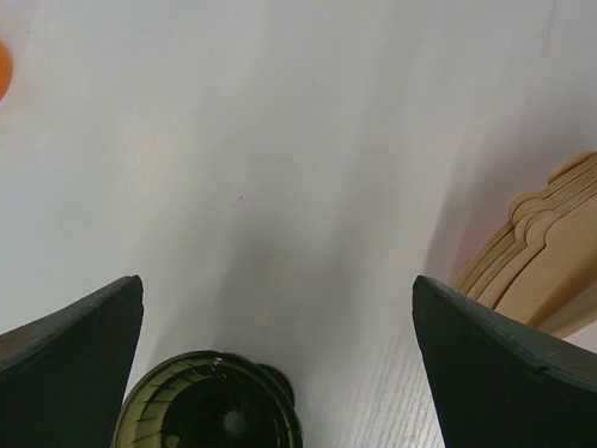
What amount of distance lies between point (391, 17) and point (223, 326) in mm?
277

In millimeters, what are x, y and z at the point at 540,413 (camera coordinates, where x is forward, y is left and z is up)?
(77, -40, -31)

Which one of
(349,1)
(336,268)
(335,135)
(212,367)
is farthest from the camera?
(349,1)

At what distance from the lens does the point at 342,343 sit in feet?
1.073

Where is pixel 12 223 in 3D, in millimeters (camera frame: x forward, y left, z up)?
(369, 233, 1)

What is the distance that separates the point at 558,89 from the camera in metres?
0.355

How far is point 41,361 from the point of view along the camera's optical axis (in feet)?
0.278

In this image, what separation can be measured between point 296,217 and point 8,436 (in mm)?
282

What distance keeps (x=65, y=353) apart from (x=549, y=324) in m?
0.303

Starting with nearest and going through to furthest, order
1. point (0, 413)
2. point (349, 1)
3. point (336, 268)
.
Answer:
point (0, 413)
point (336, 268)
point (349, 1)

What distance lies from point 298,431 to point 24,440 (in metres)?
0.185

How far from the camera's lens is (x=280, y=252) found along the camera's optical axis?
1.133 feet

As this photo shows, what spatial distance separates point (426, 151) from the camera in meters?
0.353

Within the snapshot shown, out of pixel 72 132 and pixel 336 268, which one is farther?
pixel 72 132

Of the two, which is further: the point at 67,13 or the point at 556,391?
the point at 67,13

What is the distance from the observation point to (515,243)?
24.6 centimetres

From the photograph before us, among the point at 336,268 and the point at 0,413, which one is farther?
the point at 336,268

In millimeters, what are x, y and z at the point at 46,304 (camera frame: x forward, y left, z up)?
(351, 196, -63)

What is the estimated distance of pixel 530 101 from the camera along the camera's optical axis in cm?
35.5

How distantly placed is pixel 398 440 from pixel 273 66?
29.3 cm

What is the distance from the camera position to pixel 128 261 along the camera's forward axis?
13.92 inches

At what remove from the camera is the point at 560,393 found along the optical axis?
7.2 centimetres

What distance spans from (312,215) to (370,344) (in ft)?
0.332
